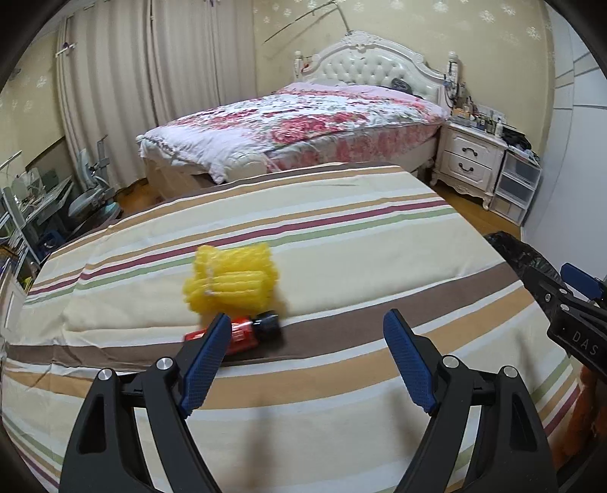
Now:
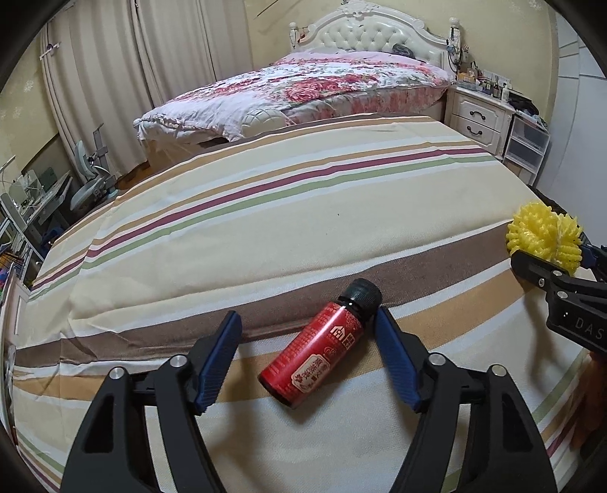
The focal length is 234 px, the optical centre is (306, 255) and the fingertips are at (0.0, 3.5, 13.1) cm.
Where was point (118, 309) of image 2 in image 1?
[102, 329]
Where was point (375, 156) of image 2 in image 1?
[327, 214]
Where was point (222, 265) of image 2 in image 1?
[181, 309]
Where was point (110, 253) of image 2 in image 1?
[99, 280]
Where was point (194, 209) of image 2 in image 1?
[168, 254]
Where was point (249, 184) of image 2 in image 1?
[211, 237]
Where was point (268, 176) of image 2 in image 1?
[229, 231]
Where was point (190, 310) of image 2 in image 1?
[155, 340]
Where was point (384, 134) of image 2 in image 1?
[343, 188]
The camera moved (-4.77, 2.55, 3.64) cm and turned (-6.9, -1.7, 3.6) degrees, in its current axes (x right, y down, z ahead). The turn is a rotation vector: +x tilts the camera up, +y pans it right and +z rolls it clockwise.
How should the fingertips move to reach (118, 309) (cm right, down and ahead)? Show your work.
Match in image 1: (102, 329)
Lens distortion: too large to triangulate
Depth ≈ 14.1 cm
Right of the camera ≈ -15.4 cm
Down from the camera ≈ 4.5 cm
Offset = (right, down, depth) - fingertips = (-15.4, 4.5, 14.1) - (0.0, 3.5, 13.1) = (-15.4, 1.0, 1.0) cm
If I closed now, would that point be between the fingertips? no
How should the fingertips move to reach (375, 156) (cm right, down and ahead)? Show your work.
Match in image 1: (327, 214)
Lens distortion: too large to triangulate
Depth ≈ 22.8 cm
Right of the camera ≈ 7.4 cm
Down from the camera ≈ -10.6 cm
Offset = (right, down, depth) - fingertips = (7.4, -10.6, 22.8) - (0.0, 3.5, 13.1) = (7.4, -14.1, 9.7) cm
If I closed now, would that point be between the fingertips? no
